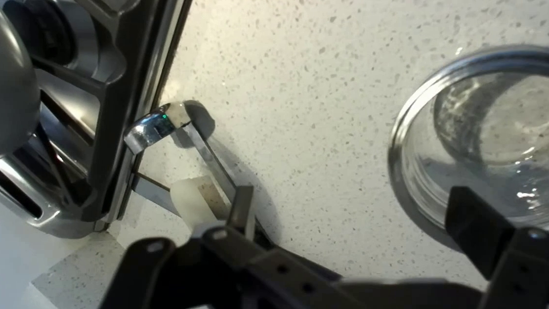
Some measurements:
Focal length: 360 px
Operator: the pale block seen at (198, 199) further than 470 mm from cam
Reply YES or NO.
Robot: NO.
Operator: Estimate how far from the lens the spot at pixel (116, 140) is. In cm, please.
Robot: 32.7 cm.
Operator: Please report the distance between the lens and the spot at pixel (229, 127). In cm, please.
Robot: 29.9 cm.
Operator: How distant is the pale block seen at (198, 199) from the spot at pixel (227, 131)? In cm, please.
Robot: 7.3 cm.
